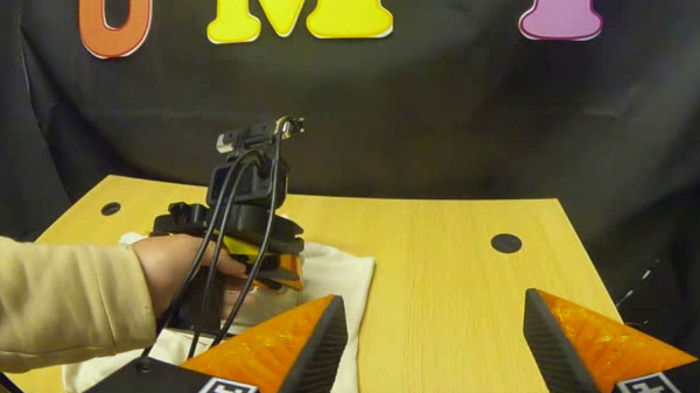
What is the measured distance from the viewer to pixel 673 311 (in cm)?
65.2

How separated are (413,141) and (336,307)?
1.936 ft

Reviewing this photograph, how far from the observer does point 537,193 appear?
72.8 centimetres

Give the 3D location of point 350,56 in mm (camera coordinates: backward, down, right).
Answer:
(-621, -277, -7)

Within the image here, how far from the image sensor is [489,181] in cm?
72.9

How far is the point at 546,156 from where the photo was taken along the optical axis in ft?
2.201

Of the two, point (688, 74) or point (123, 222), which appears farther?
point (123, 222)

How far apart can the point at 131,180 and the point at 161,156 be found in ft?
0.586

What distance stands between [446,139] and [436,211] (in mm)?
169

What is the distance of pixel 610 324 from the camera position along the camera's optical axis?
101 mm

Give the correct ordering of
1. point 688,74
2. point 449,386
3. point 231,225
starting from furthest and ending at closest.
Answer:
point 688,74 → point 449,386 → point 231,225

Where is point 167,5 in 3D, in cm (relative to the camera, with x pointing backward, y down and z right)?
(-61.7, -41.3, -41.0)

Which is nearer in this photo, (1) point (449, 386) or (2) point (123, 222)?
(1) point (449, 386)

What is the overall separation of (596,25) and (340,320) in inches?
26.49

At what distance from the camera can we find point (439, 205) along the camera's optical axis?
0.761m

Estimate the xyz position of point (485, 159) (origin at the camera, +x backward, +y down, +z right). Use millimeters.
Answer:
(-698, -80, 266)

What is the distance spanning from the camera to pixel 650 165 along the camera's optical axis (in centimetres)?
61.8

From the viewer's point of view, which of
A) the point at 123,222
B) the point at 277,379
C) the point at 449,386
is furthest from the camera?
the point at 123,222

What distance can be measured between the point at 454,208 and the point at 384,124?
243 mm

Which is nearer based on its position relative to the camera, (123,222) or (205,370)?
(205,370)

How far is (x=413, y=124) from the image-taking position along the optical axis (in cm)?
67.8

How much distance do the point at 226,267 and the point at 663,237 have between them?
3.238 ft

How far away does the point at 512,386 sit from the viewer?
14.81 inches
